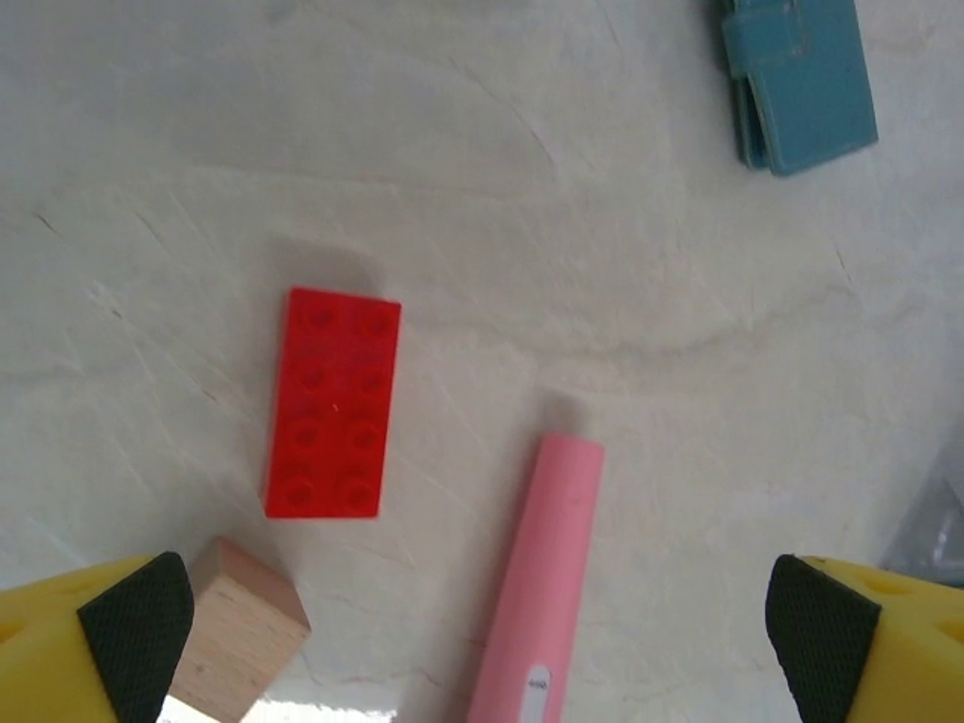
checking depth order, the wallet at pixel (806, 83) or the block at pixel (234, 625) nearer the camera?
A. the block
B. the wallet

A

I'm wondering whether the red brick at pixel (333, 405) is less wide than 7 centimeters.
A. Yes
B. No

A

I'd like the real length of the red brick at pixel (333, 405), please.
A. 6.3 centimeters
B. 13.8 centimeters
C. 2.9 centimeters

A

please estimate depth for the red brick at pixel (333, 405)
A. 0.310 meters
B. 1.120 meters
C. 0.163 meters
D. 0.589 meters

C

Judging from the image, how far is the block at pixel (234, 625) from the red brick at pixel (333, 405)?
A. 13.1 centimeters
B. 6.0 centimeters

B

